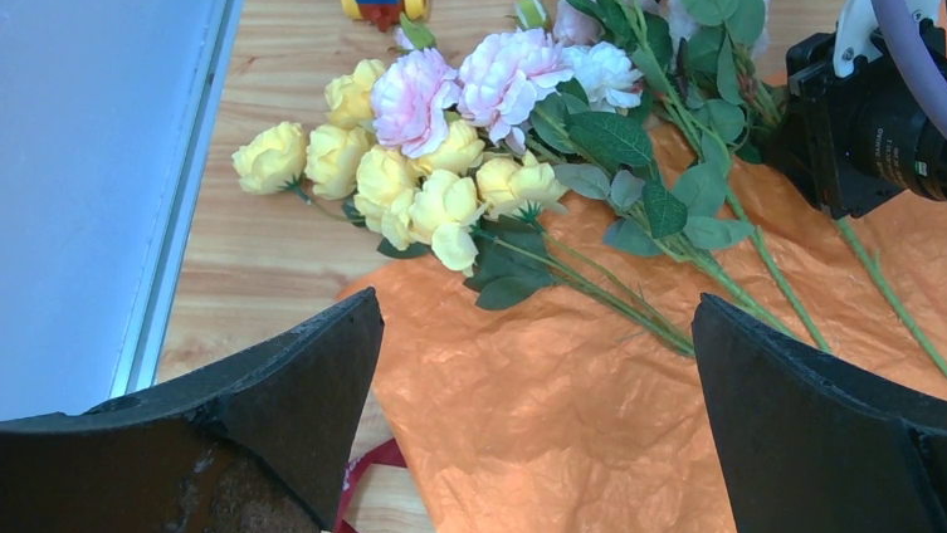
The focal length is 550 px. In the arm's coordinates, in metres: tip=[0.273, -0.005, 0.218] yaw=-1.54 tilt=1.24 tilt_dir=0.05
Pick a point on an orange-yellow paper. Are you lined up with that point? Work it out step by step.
Orange-yellow paper: pixel (545, 410)
Spot straight below the gripper: (549, 379)
Error right in the picture ~ -0.003 m
Error up in the picture ~ -0.019 m
Picture right, in the arm's axes = (cos(yaw), sin(yaw)) = (cos(-1.54), sin(-1.54)) = (0.031, -1.000)
Picture up, in the arm's axes = (-sin(yaw), cos(yaw)) = (1.000, 0.031)
Move = error right * picture right + error up * picture up = -0.003 * (0.031, -1.000) + (-0.019) * (1.000, 0.031) = (-0.019, 0.002) m
Target = tip + move = (0.273, -0.005) + (-0.019, 0.002) = (0.254, -0.003) m
Distance to move = sqrt((-0.019)**2 + 0.002**2) = 0.019 m
Lined up (within 0.02 m)? 0.019 < 0.02, so yes
